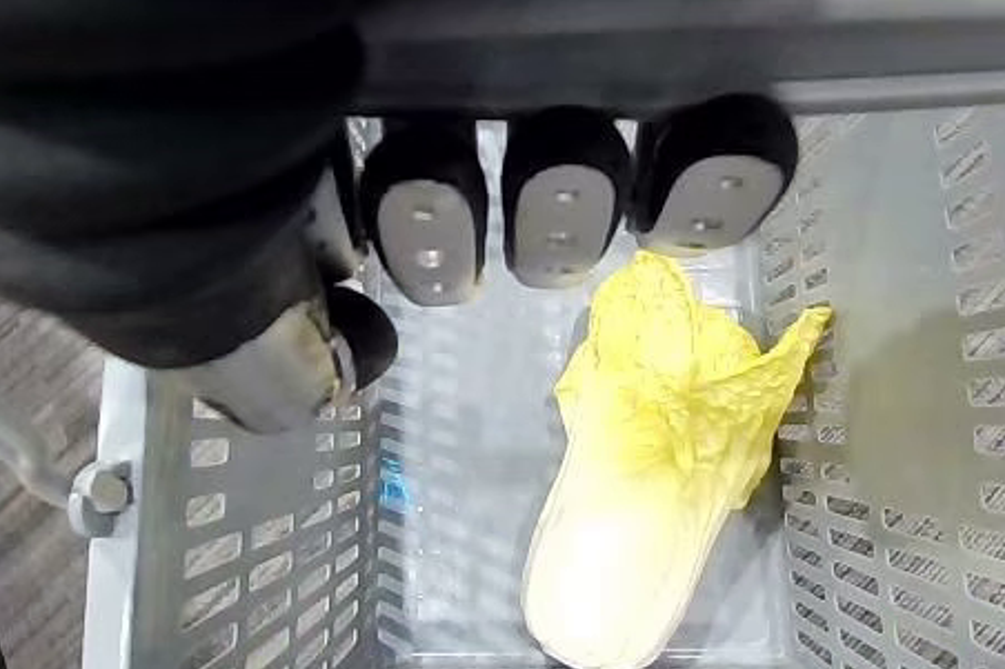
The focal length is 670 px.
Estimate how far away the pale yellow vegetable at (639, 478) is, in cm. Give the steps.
Physical size: about 16.9 cm
Edge pixels: (564, 660), (711, 308)
Size in the image = sqrt((711 - 564)^2 + (660 - 308)^2) = 381 px
Depth = focal length * physical size / size in the image = 670 * 16.9 / 381 = 29.7 cm
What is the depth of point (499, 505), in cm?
35.0
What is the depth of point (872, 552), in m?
0.247
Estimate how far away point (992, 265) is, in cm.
18.0
